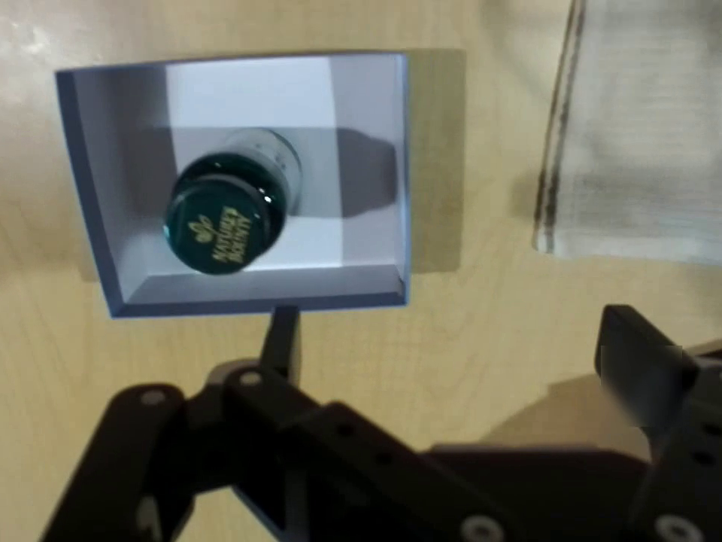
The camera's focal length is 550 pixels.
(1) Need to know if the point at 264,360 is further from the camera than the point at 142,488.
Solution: yes
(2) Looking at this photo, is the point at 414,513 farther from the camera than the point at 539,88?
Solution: no
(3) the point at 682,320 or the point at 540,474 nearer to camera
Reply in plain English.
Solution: Depth-wise, of the point at 682,320 and the point at 540,474, the nearer is the point at 540,474.
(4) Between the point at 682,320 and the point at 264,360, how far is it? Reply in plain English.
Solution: Straight-line distance, the point at 264,360 to the point at 682,320: 32.3 cm.
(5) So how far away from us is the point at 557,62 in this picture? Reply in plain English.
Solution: The depth at the point at 557,62 is 29.5 cm.
